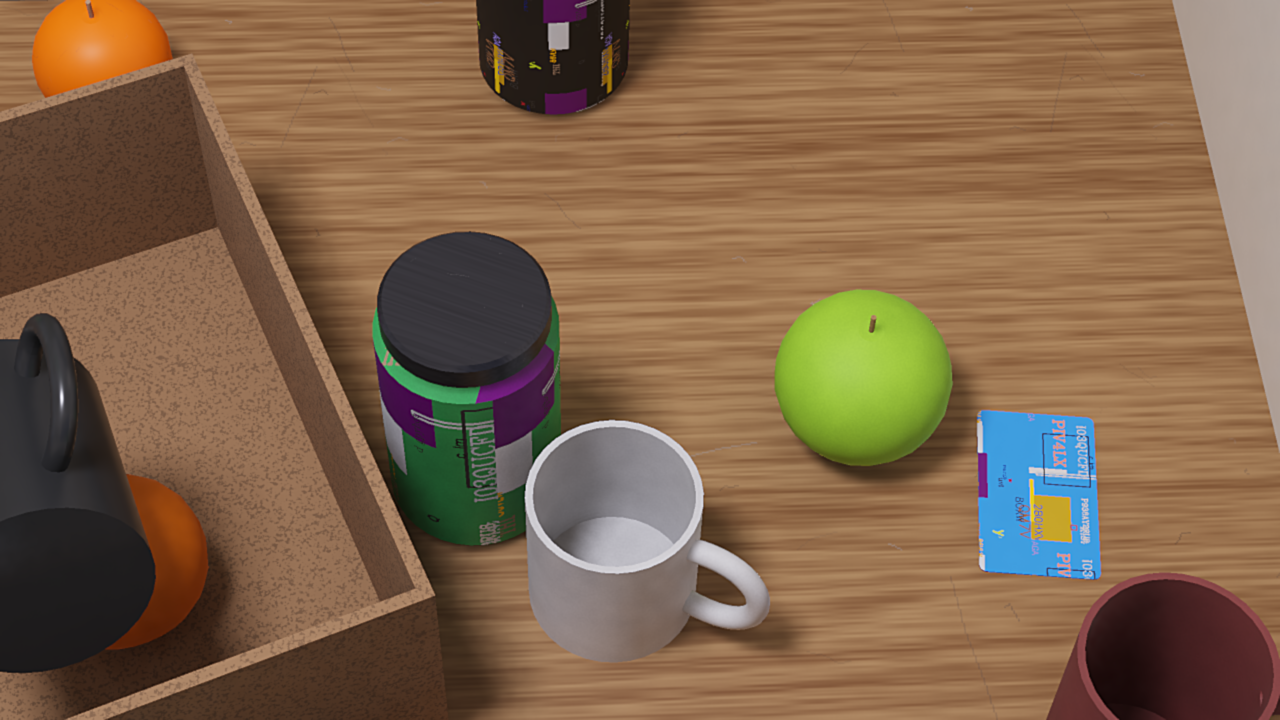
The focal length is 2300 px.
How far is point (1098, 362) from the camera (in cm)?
109.1
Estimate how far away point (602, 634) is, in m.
0.975
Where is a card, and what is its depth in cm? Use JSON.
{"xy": [1037, 495], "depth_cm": 104.8}
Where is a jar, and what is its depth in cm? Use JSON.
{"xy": [466, 382], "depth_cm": 92.0}
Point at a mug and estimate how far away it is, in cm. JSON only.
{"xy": [62, 511], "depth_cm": 84.0}
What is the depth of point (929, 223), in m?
1.137
